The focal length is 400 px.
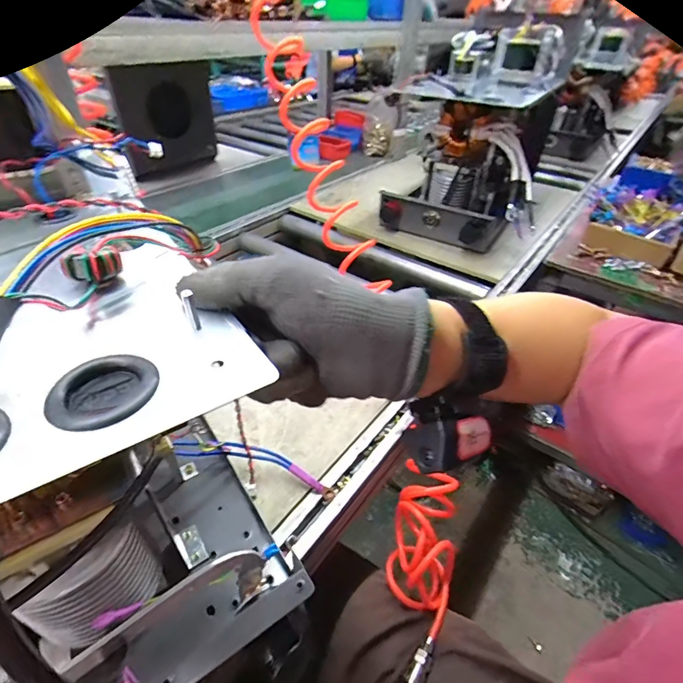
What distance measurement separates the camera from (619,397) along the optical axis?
0.769 ft

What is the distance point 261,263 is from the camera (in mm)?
192

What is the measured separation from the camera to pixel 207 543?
394mm

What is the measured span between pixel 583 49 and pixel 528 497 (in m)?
1.58

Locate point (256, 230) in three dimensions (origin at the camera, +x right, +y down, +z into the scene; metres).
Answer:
(-0.228, -0.300, 1.073)

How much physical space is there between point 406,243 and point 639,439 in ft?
2.53

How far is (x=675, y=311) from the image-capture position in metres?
0.73

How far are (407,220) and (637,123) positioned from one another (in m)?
1.51

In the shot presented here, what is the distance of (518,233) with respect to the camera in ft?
3.02

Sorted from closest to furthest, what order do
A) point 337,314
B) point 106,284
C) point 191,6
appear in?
point 337,314 → point 106,284 → point 191,6

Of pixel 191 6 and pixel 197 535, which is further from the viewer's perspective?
pixel 191 6

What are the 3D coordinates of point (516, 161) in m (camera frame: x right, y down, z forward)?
(0.363, -0.374, 0.827)

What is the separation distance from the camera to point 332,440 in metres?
0.50

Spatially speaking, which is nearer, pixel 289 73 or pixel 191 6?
pixel 191 6

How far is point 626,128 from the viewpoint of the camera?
1.70 m

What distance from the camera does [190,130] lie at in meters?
1.22

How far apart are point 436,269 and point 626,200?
47.9cm

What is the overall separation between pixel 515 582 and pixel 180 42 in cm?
139.4

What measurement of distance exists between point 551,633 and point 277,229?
3.893 feet

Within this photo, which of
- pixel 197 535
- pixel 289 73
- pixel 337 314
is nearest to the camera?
pixel 337 314

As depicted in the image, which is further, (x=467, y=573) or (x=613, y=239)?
(x=467, y=573)

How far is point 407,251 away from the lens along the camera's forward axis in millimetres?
927

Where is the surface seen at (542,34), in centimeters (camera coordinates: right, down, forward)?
(41.6, -63.5, 82.3)
